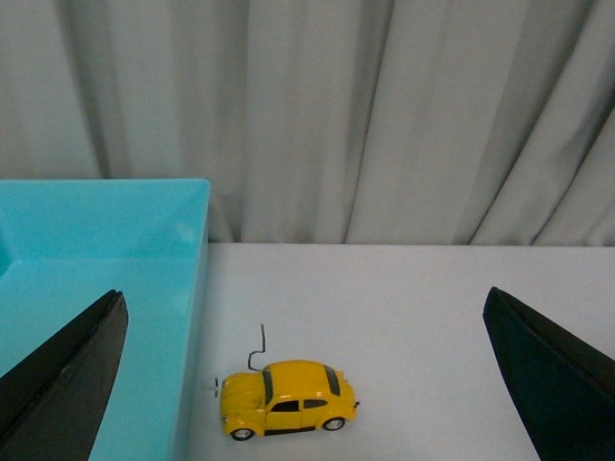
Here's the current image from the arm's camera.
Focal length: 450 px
the yellow beetle toy at (288, 399) axial distance ahead of gripper = 129 millimetres
